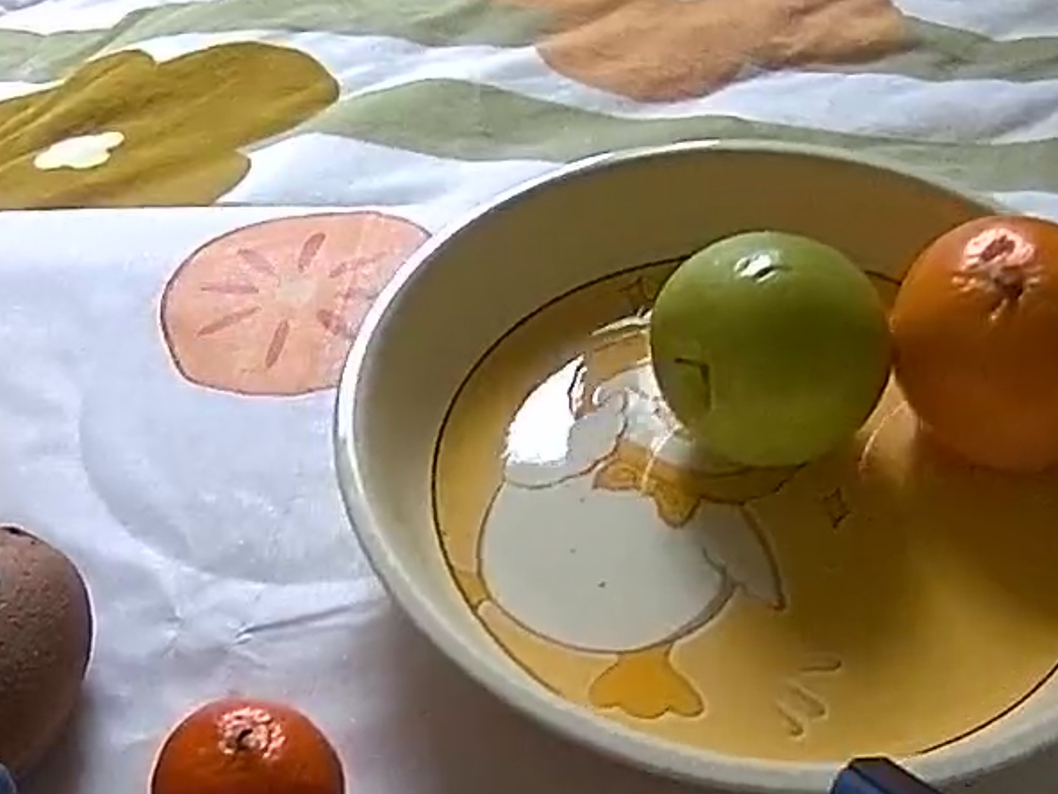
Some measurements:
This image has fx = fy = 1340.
Depth reading at the orange at [1014, 329]?
(a) 270 mm
(b) 148 mm
(c) 493 mm
a
Between the duck-print bowl at [707, 620] and the green apple at [766, 329], how far is it?
(a) 105 mm
(b) 284 mm
(c) 64 mm
(d) 173 mm
c
Hey, how wide's the green apple at [766, 329]?
(a) 26 mm
(b) 6 mm
(c) 54 mm
(d) 12 mm
c
